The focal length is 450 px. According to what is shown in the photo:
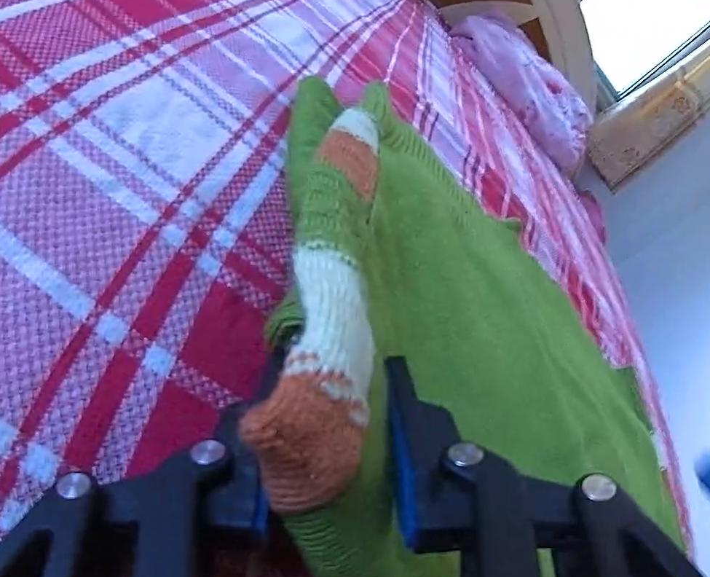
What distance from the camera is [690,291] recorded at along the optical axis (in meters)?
1.55

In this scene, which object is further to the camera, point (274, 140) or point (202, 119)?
point (274, 140)

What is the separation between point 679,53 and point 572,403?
1.94 meters

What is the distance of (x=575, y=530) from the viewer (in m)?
0.07

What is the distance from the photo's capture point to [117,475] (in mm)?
75

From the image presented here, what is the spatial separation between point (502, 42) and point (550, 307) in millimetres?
1161

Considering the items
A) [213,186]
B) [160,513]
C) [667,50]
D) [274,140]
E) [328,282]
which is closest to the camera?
[160,513]

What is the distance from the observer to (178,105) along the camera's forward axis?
147mm

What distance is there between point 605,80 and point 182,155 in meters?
1.87

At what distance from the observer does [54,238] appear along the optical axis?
89mm

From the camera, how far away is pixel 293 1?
0.30m

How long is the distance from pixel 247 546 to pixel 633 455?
32.0 cm

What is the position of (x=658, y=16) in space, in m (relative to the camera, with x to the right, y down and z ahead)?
(1.272, -1.083, 1.273)

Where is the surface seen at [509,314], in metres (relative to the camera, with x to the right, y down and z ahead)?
(0.078, 0.014, 0.218)

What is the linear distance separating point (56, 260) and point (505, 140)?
692 mm

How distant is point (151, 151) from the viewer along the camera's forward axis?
0.414 ft

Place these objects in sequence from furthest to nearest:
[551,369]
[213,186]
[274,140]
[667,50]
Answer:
[667,50] > [551,369] > [274,140] > [213,186]

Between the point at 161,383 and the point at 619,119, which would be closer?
the point at 161,383

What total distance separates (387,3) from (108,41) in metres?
0.71

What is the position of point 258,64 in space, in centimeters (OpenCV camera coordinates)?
(-4.9, -11.4, 20.6)

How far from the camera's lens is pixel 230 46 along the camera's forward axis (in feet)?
0.64

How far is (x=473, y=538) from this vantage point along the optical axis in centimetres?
6.5

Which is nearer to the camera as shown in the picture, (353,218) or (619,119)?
(353,218)
